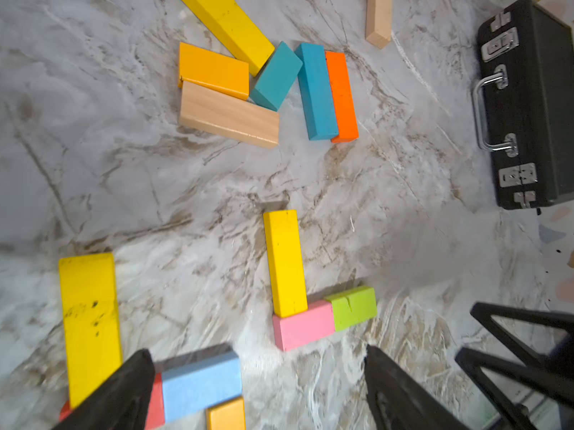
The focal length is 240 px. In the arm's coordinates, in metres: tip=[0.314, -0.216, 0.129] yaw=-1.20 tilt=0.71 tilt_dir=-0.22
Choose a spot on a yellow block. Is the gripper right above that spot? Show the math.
Yellow block: pixel (86, 273)
Where the gripper would land: (197, 303)
Offset right in the picture ≈ -0.075 m
Offset up in the picture ≈ 0.027 m
Picture right, in the arm's axes = (cos(yaw), sin(yaw)) = (cos(-1.20), sin(-1.20)) = (0.362, -0.932)
Picture up, in the arm's axes = (-sin(yaw), cos(yaw)) = (0.932, 0.362)
Move = offset right × picture right + offset up × picture up = -0.075 × (0.362, -0.932) + 0.027 × (0.932, 0.362) = (-0.002, 0.080) m
Goal = tip + move = (0.314, -0.216) + (-0.002, 0.080) = (0.312, -0.136) m
Distance to move = √((-0.002)² + 0.080²) = 0.080 m
Lined up (within 0.02 m)? 0.080 ≥ 0.02, so no
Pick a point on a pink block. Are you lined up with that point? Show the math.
Pink block: pixel (309, 326)
Where the gripper would land: (197, 303)
Offset right in the picture ≈ 0.100 m
Offset up in the picture ≈ -0.026 m
Picture right, in the arm's axes = (cos(yaw), sin(yaw)) = (cos(-1.20), sin(-1.20)) = (0.362, -0.932)
Picture up, in the arm's axes = (-sin(yaw), cos(yaw)) = (0.932, 0.362)
Move = offset right × picture right + offset up × picture up = 0.100 × (0.362, -0.932) + (-0.026) × (0.932, 0.362) = (0.012, -0.103) m
Goal = tip + move = (0.314, -0.216) + (0.012, -0.103) = (0.326, -0.319) m
Distance to move = √(0.012² + (-0.103)²) = 0.104 m
Lined up (within 0.02 m)? 0.104 ≥ 0.02, so no
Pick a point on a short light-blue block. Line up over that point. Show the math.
Short light-blue block: pixel (313, 76)
Where the gripper would land: (197, 303)
Offset right in the picture ≈ 0.111 m
Offset up in the picture ≈ 0.207 m
Picture right, in the arm's axes = (cos(yaw), sin(yaw)) = (cos(-1.20), sin(-1.20)) = (0.362, -0.932)
Picture up, in the arm's axes = (-sin(yaw), cos(yaw)) = (0.932, 0.362)
Move = offset right × picture right + offset up × picture up = 0.111 × (0.362, -0.932) + 0.207 × (0.932, 0.362) = (0.233, -0.029) m
Goal = tip + move = (0.314, -0.216) + (0.233, -0.029) = (0.547, -0.245) m
Distance to move = √(0.233² + (-0.029)²) = 0.235 m
Lined up already (within 0.02 m)? 0.235 ≥ 0.02, so no
